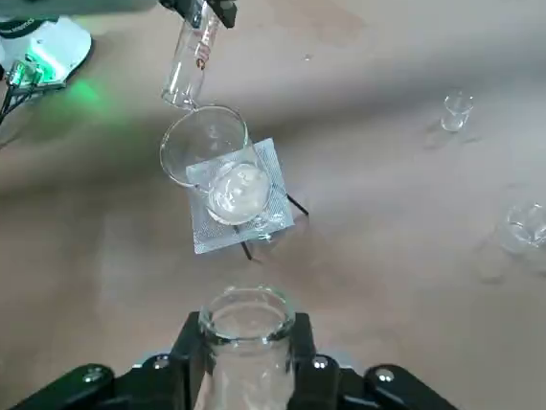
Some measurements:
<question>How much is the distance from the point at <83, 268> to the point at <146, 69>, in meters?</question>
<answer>0.430 meters</answer>
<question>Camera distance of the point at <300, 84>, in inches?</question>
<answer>26.3 inches</answer>
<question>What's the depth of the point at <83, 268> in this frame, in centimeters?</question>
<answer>64.1 centimeters</answer>
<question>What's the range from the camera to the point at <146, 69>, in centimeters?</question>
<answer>78.5 centimeters</answer>
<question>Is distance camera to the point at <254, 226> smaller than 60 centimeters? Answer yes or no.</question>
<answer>Yes</answer>
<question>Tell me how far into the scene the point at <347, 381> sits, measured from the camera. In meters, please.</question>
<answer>0.109 meters</answer>
